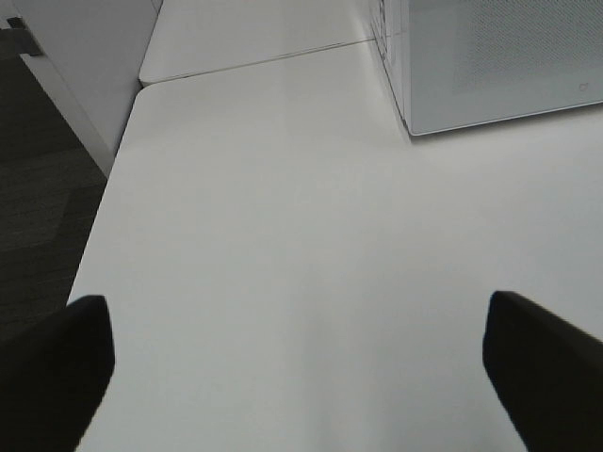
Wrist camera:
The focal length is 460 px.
**Estimate depth: pixel <150, 243>.**
49.7 centimeters.

**Checking: how far is pixel <160, 29> from my camera right now?**
84.5 centimeters.

**Find the distance between pixel <261, 55> and the camera.**
71.5 centimeters.

**Between pixel <28, 29> and pixel <343, 285>, which is nearer the lens?**
Pixel <343, 285>.

**What's the camera depth reading for pixel <431, 73>?**
44.5 centimeters.

**What depth would a depth sensor at the camera report for pixel <320, 294>?**
41.3 centimeters.

